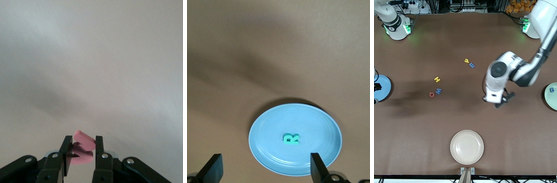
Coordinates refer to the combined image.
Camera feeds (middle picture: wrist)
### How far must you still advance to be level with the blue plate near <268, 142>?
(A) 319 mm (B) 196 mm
B

